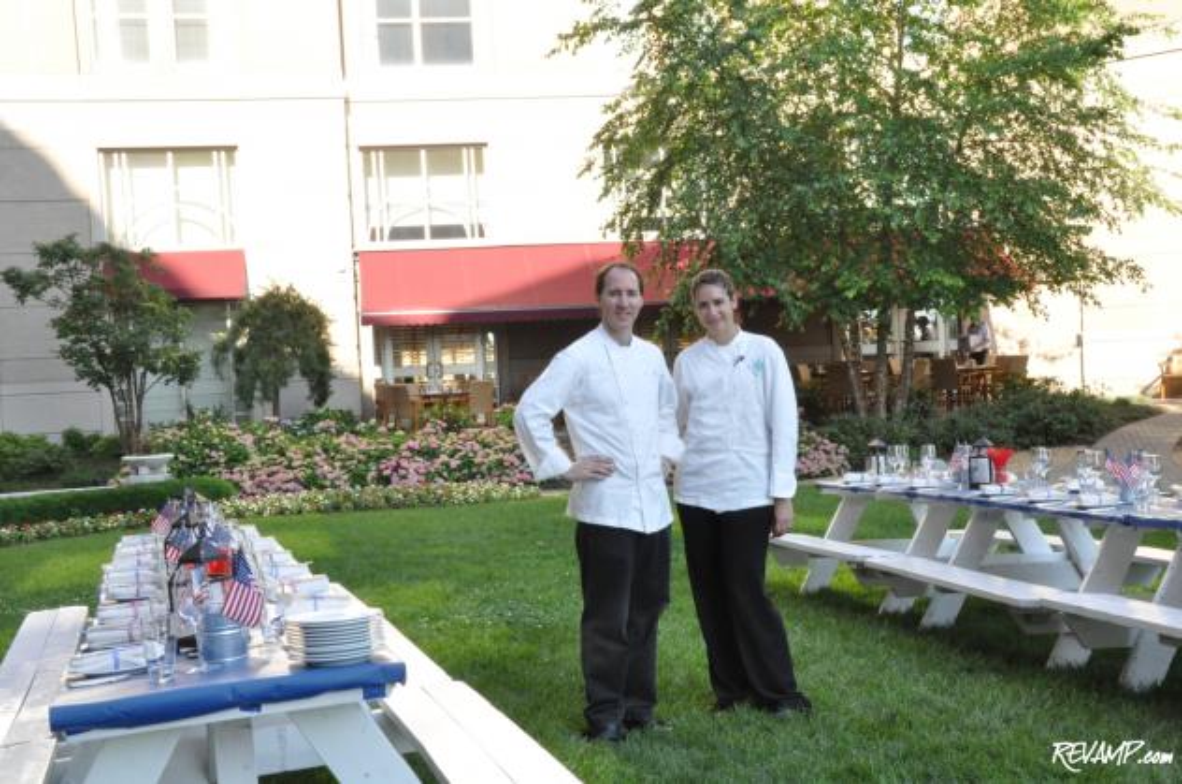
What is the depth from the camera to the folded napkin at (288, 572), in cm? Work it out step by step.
Opposite edges: (264, 574), (311, 571)
Real span across the line of sight ≈ 19.3 cm
Span in the image = sqrt((311 - 264)^2 + (574 - 571)^2) = 47 px
Focal length ≈ 1330 px
Depth = focal length * real span / span in the image = 1330 * 19.3 / 47 = 546.1 cm
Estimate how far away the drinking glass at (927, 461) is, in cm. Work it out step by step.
Opposite edges: (928, 443), (927, 478)
Real span across the line of sight ≈ 21.6 cm
Span in the image = sqrt((928 - 927)^2 + (478 - 443)^2) = 35 px
Depth = focal length * real span / span in the image = 1330 * 21.6 / 35 = 820.8 cm
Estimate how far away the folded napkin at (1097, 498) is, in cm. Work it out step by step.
Opposite edges: (1075, 499), (1118, 500)
Real span across the line of sight ≈ 21.5 cm
Span in the image = sqrt((1118 - 1075)^2 + (500 - 499)^2) = 43 px
Depth = focal length * real span / span in the image = 1330 * 21.5 / 43 = 665.0 cm
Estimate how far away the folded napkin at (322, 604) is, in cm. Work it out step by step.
Opposite edges: (285, 606), (352, 599)
Real span across the line of sight ≈ 22.7 cm
Span in the image = sqrt((352 - 285)^2 + (606 - 599)^2) = 67 px
Depth = focal length * real span / span in the image = 1330 * 22.7 / 67 = 450.6 cm
